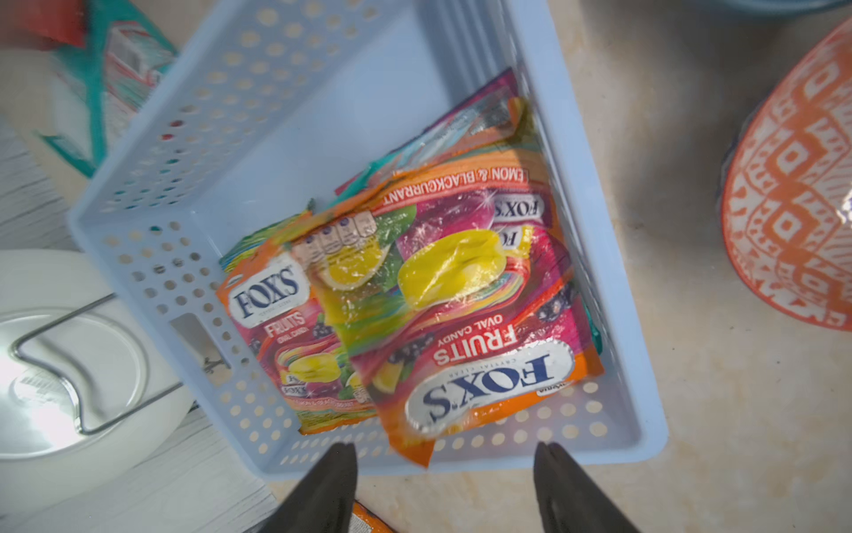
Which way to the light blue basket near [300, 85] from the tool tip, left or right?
Left, as far as I can tell.
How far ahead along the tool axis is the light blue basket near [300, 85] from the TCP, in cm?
Around 15.3cm forward.
